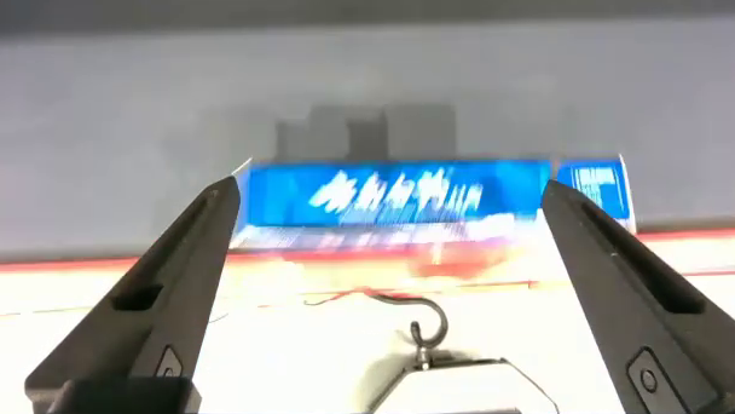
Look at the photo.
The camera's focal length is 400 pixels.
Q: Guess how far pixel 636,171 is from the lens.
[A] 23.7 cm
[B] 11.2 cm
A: A
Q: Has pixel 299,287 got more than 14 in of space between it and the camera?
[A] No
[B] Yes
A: A
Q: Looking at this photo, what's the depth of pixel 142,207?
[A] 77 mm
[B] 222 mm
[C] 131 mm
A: B
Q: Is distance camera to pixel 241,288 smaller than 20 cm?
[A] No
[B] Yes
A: A
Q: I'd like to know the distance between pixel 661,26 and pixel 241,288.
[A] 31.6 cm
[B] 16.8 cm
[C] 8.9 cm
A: A
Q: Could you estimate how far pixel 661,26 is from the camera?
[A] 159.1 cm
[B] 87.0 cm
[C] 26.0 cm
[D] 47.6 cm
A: C
